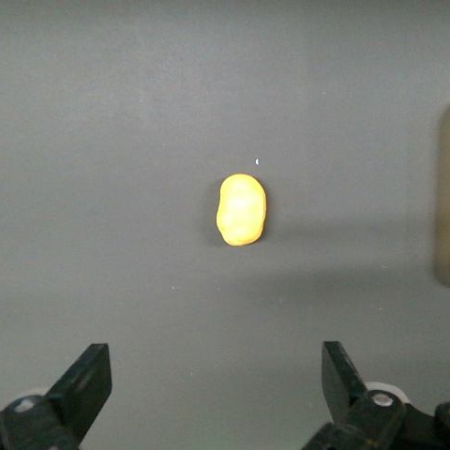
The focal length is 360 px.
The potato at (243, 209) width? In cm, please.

Roughly 6.1cm.

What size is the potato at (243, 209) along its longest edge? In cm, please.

9.2cm, roughly.

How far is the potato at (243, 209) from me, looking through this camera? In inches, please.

That's 17.9in.

